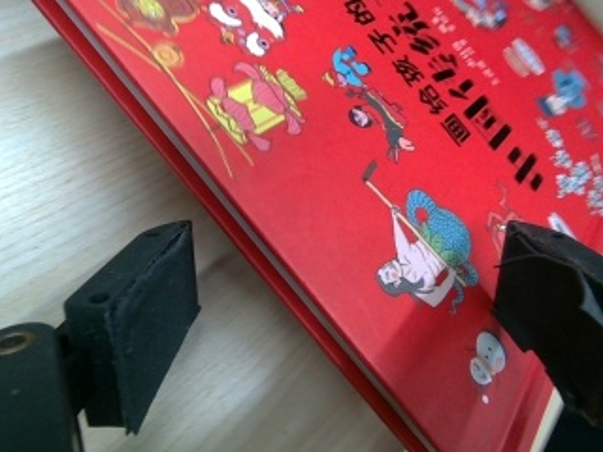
point (460,153) compared to point (407,300), nearer	Point (407,300).
point (138,25) depth estimate	90 millimeters.
camera depth of point (189,358)	102 millimeters.
point (494,407) to point (460,153) dist	80 millimeters.
point (164,242) distance to camera	79 millimeters.
